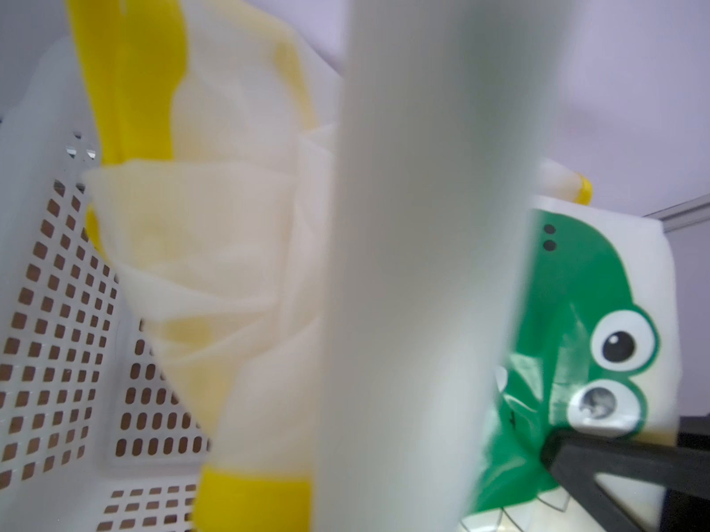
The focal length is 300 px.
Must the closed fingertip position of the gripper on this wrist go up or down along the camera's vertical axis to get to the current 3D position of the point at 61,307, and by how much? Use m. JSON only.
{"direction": "up", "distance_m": 0.036}

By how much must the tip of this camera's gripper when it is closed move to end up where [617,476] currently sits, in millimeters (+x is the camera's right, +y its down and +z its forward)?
(102, 15, 20)

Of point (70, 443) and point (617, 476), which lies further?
point (70, 443)

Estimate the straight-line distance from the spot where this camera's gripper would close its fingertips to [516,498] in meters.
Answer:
0.085

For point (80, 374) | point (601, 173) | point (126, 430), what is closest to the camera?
point (80, 374)

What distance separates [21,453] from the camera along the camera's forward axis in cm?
12.1

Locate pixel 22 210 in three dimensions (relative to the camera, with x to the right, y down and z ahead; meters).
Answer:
(-0.143, -0.023, 0.118)

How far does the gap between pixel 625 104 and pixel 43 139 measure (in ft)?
1.287

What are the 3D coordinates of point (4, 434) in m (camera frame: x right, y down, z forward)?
(-0.152, 0.068, 0.112)

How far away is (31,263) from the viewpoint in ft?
0.401

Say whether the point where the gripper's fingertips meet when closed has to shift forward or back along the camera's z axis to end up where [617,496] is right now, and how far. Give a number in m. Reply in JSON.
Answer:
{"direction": "forward", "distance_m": 0.023}

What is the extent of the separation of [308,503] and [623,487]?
0.123 metres

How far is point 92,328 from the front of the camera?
17.0cm

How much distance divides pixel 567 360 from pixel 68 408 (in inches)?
9.78

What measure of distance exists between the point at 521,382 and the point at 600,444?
1.24 inches

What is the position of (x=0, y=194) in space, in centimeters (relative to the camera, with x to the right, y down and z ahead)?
(-14.7, -2.8, 11.3)

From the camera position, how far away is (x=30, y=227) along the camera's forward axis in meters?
0.121

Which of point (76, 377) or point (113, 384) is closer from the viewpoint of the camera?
point (76, 377)

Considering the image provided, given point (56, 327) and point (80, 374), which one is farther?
point (80, 374)

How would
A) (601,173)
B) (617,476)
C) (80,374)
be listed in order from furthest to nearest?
(601,173) → (80,374) → (617,476)

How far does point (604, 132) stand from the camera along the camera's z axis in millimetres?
303

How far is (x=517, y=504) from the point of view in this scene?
0.407ft

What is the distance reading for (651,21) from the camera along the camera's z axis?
0.201m

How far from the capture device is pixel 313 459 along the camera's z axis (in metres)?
0.076

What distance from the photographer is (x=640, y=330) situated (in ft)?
0.392

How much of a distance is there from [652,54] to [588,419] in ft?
0.779

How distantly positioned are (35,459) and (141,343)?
88mm
